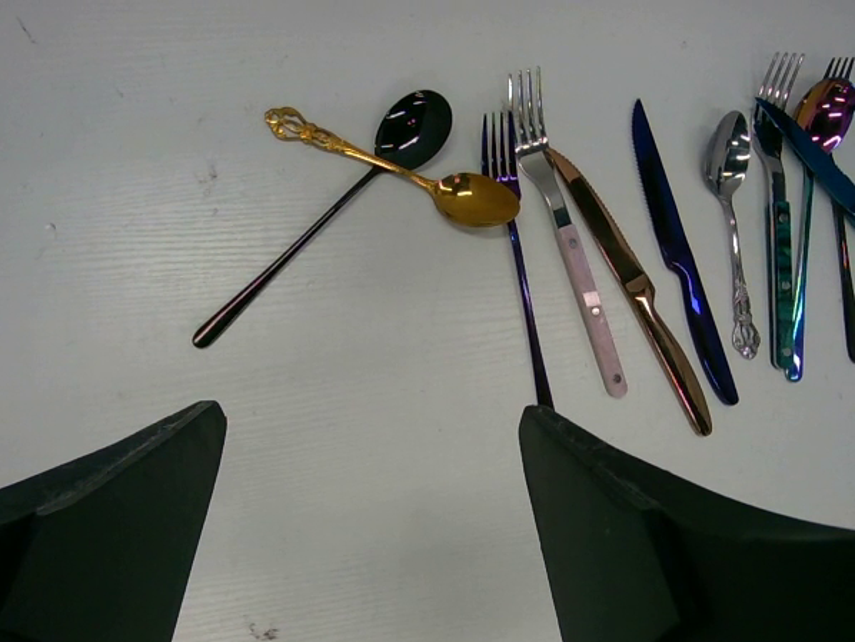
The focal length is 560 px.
> If the blue knife at pixel x=676, y=243 were moved to the other side of the black spoon at pixel x=412, y=126, which way would it travel in the picture, left or right? Answer in JSON.
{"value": "left"}
> Counting pixel columns from the left edge, does the copper knife at pixel x=634, y=286 sit in a higher-numbered column than the black spoon at pixel x=412, y=126? Answer in JSON.
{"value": "yes"}
> If the gold spoon at pixel x=472, y=198 were stacked directly on top of the copper knife at pixel x=634, y=286, which way would the gold spoon at pixel x=472, y=198 have to shift sideways in the image: right or left? Answer in JSON.
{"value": "right"}
> Turning the photo 90 degrees so its left edge becomes the bottom, would the blue knife at pixel x=676, y=243 be above or below the gripper? Answer in JSON.
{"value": "above"}
